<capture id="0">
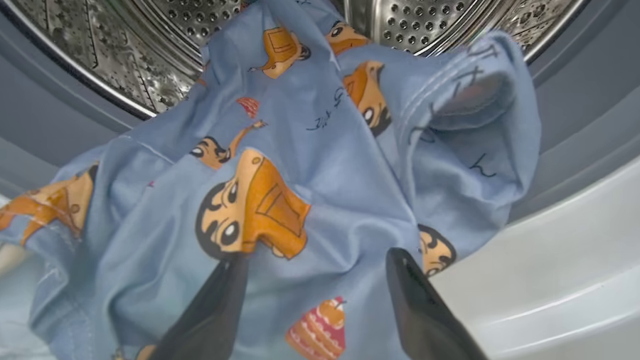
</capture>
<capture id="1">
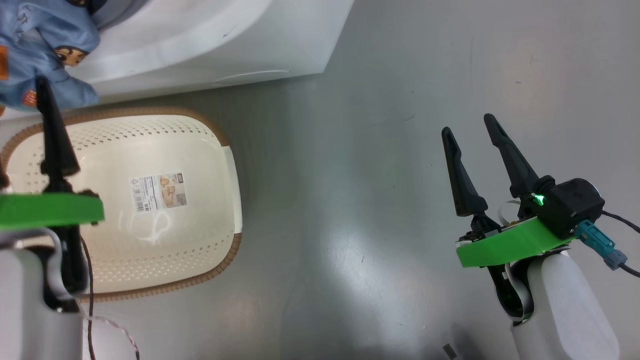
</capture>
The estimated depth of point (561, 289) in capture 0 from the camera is 15.7 cm.
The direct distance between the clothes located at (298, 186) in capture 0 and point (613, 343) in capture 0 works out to 17.9 cm.
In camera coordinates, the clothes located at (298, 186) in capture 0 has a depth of 13.3 cm.
